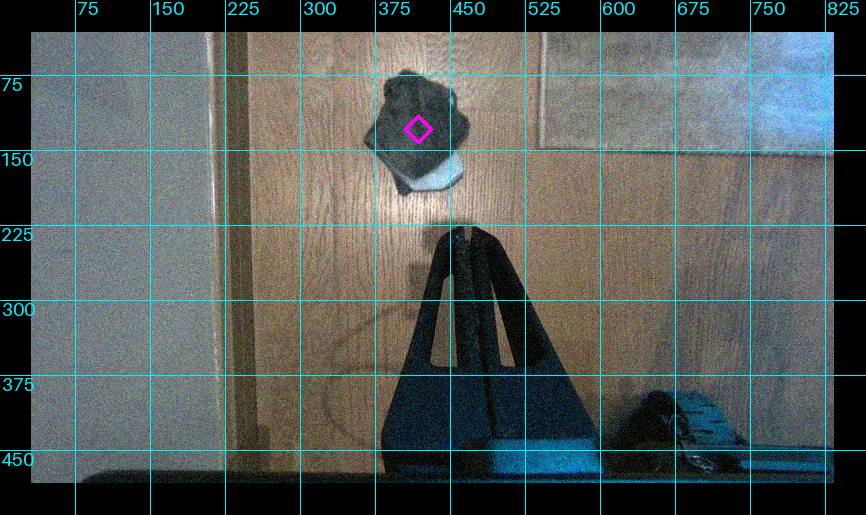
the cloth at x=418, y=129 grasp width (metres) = 0.118
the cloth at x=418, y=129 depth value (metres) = 0.520
